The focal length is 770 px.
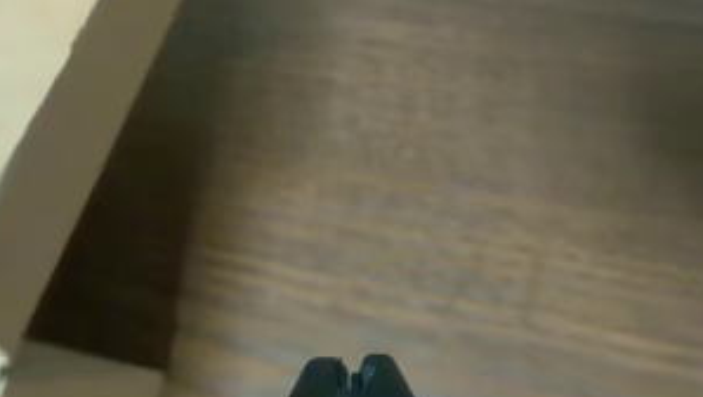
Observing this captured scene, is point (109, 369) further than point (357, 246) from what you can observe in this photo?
No

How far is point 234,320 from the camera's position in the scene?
0.912ft

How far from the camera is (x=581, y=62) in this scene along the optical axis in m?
0.274

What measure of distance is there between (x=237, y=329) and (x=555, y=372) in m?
0.110

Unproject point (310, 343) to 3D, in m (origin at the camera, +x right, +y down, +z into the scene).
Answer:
(-0.014, 0.050, 0.272)

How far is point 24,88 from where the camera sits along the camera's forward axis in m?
0.217

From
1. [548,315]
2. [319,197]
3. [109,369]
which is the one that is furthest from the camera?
[319,197]

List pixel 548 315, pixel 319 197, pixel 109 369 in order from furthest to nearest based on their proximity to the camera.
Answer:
1. pixel 319 197
2. pixel 548 315
3. pixel 109 369

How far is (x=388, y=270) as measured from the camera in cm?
27.2

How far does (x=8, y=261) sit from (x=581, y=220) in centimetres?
18.0

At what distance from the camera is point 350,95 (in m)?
0.287

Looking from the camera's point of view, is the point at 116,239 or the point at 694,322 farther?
the point at 116,239

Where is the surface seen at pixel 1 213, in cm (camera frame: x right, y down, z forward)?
(-8.0, 0.3, 17.6)

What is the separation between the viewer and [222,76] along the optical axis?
0.298 meters

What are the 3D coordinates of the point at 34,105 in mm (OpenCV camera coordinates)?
(-90, -26, 214)

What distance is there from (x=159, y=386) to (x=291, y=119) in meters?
0.107

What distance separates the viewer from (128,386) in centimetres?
24.9

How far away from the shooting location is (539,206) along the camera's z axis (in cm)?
26.7

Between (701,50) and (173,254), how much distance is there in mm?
205

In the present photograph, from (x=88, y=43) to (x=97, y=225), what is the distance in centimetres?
11.3

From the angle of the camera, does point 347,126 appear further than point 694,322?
Yes

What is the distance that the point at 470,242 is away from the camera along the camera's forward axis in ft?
0.881

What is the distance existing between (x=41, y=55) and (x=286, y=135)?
96mm
